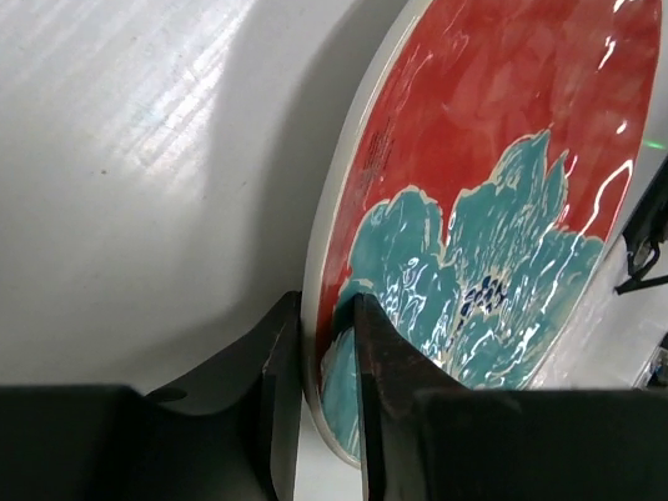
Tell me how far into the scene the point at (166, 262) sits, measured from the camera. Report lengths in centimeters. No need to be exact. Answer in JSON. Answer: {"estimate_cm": 11}
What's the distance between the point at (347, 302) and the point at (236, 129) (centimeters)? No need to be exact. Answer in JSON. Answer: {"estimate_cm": 6}
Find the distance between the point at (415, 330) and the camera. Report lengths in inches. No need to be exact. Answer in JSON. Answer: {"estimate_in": 7}
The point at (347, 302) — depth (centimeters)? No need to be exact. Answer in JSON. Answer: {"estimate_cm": 14}
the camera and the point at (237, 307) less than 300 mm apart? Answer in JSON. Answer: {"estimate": true}
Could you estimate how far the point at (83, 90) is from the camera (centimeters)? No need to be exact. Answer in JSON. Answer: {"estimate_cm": 9}
